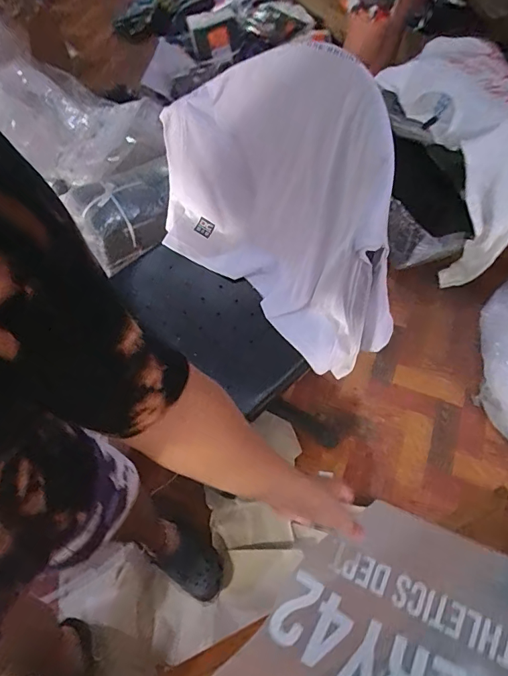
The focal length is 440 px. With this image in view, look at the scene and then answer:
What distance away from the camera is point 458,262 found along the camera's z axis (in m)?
1.55

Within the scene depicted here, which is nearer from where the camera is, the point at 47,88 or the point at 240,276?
the point at 240,276

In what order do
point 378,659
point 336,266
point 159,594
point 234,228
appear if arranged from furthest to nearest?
point 159,594, point 234,228, point 336,266, point 378,659

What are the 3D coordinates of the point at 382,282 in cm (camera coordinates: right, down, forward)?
(20.5, -8.9, 70.1)

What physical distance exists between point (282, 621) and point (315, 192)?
0.69 metres

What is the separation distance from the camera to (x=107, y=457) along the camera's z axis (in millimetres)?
641

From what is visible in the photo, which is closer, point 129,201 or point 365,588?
point 365,588

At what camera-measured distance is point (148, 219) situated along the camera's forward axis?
4.586 feet

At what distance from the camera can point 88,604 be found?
1.09 m

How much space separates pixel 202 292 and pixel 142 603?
78.4cm

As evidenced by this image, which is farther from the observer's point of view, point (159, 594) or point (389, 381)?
point (389, 381)

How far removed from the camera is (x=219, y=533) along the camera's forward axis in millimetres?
1149

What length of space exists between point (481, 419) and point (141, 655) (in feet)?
3.60

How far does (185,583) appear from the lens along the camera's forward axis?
3.585ft

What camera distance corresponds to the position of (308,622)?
56.3cm

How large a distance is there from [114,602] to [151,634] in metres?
0.12

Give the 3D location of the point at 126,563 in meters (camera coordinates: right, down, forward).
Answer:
(-0.329, 0.583, 1.133)

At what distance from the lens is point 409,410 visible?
1.34 meters

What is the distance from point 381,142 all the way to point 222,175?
38.5 cm

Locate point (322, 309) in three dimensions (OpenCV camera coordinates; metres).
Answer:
(0.138, -0.058, 0.888)

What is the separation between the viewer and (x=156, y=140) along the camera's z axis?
5.329ft

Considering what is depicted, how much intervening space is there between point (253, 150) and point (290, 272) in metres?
0.25

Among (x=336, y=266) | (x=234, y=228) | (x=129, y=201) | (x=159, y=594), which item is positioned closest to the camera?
(x=336, y=266)
